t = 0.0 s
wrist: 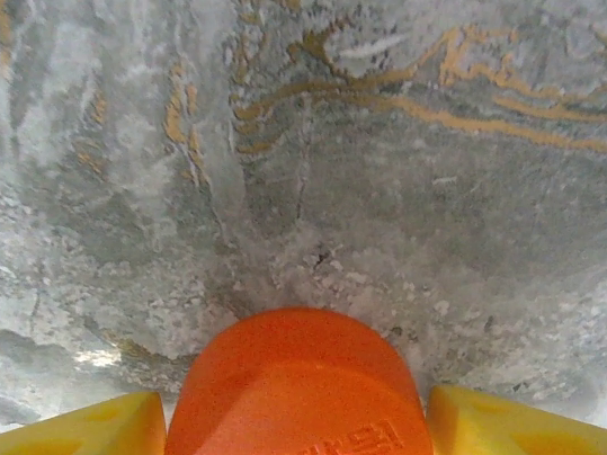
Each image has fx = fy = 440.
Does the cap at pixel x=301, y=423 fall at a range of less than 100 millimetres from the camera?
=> Yes
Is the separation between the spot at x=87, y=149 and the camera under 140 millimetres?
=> Yes
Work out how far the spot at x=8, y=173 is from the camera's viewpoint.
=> About 80 millimetres from the camera.
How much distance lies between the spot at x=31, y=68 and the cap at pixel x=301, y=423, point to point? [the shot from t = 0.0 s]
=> It's about 78 millimetres.
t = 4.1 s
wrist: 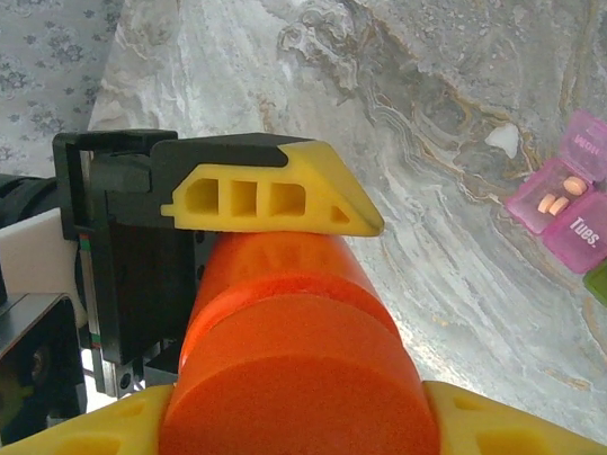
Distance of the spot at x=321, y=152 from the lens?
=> It's 137 millimetres away.
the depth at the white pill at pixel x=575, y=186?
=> That's 240 millimetres.
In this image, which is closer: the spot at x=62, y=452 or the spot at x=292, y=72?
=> Closer: the spot at x=62, y=452
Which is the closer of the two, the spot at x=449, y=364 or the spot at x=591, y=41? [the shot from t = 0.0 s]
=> Should be the spot at x=591, y=41.
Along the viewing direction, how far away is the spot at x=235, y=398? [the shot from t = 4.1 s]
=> 67 millimetres from the camera.
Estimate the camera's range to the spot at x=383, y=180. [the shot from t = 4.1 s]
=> It's about 335 millimetres away.
